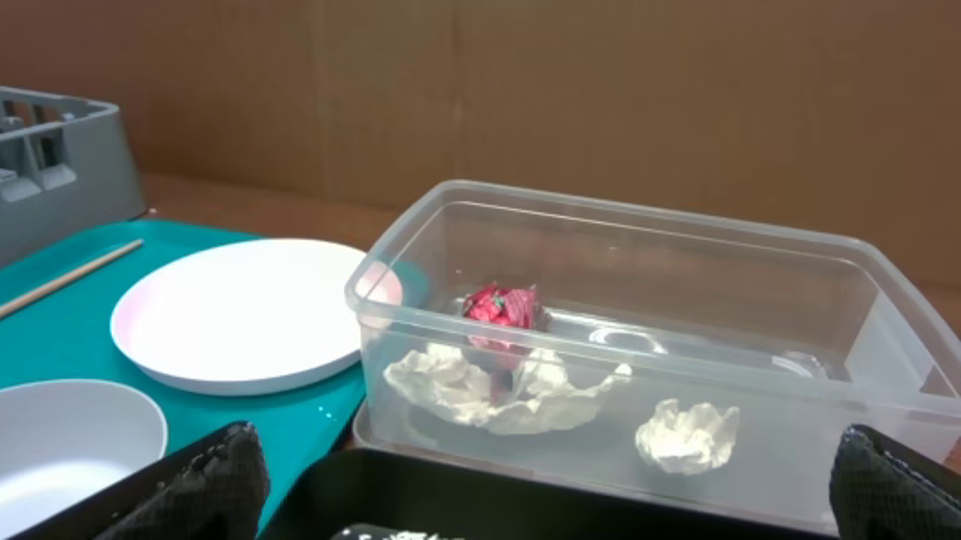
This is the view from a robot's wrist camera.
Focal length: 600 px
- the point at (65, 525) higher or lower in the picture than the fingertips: lower
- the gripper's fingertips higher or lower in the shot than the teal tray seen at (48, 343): lower
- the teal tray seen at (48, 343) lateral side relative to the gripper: left
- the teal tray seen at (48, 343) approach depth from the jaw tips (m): 0.248
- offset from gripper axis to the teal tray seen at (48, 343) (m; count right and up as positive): [-0.328, -0.152]
